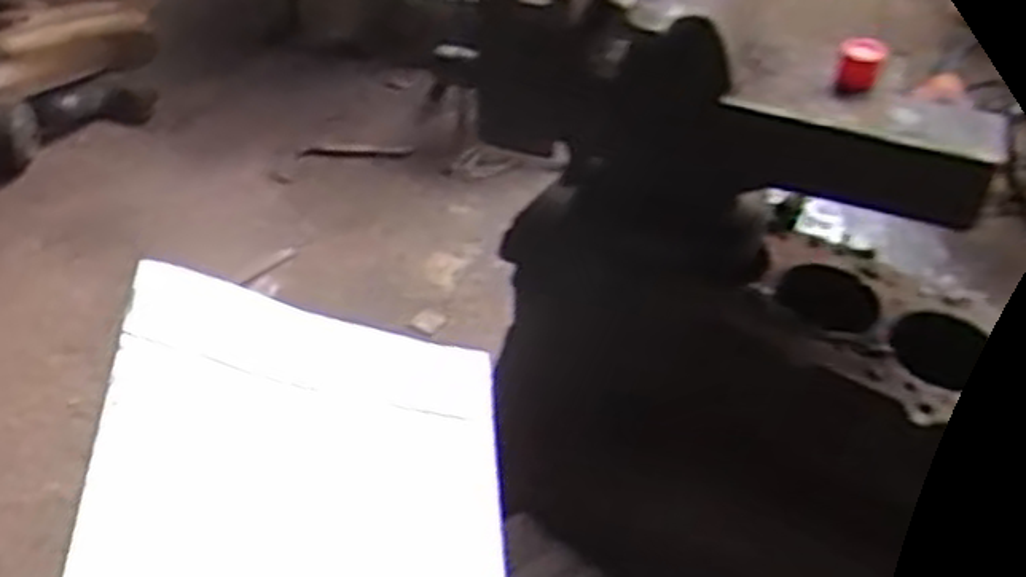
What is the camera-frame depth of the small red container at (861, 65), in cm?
81.6
